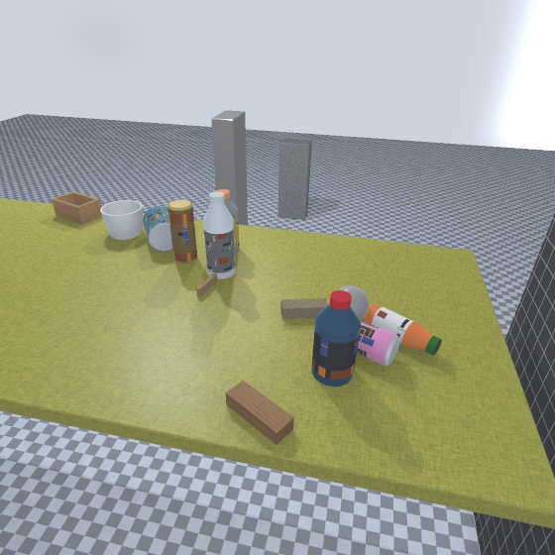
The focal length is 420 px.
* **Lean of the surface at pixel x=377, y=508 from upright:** 90 deg
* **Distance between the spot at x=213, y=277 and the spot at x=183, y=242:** 4.7 in
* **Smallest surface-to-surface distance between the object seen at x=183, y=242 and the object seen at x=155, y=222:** 0.7 in
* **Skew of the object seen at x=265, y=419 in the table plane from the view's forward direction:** 48 deg
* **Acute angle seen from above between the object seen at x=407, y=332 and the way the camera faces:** 47 deg
